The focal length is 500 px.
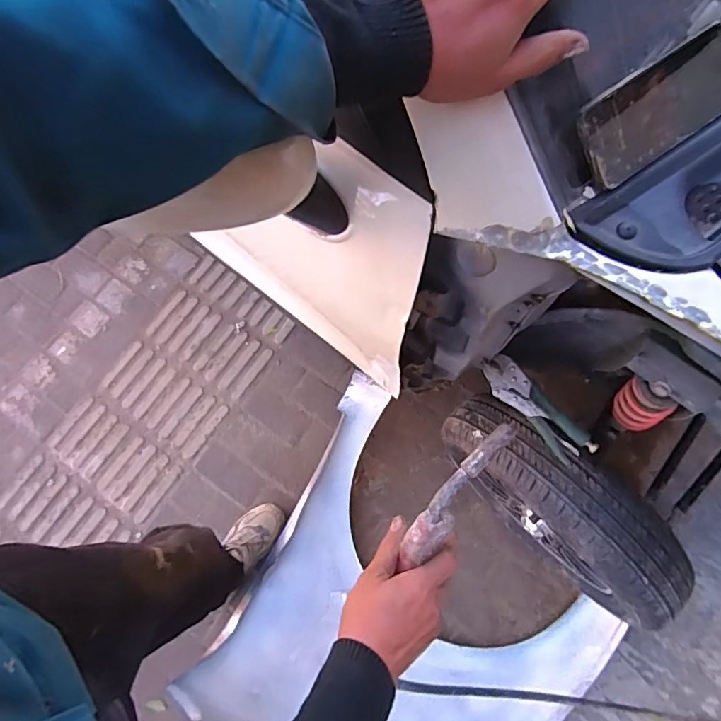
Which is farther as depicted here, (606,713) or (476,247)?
(606,713)

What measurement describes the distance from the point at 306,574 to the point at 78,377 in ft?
2.917

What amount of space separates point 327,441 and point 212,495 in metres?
0.336

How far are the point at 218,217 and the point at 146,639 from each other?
0.638m

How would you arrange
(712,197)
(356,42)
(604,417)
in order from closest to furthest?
(356,42)
(712,197)
(604,417)

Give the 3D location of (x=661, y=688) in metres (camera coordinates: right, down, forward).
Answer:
(0.663, 0.712, 1.105)

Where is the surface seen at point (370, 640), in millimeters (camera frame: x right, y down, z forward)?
(11, 253, 471)

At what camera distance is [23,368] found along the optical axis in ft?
5.125

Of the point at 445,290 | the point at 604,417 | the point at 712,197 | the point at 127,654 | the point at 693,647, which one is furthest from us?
the point at 693,647

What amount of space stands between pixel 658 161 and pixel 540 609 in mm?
1099

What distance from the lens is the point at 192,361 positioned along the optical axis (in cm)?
150.4

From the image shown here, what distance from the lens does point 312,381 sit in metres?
1.433

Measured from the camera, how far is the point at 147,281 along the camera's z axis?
1.588 meters

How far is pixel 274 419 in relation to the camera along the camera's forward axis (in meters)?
1.431

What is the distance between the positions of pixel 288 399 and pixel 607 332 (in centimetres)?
87.7

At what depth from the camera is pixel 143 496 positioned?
1398 millimetres

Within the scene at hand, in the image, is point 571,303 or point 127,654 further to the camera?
point 571,303

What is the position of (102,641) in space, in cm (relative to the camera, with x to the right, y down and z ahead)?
(-31.7, 34.4, 65.9)

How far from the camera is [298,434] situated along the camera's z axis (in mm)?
1406

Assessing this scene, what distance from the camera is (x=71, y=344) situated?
1562 millimetres

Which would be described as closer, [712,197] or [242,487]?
[712,197]

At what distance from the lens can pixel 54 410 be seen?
4.973 ft

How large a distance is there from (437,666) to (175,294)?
1.239 m
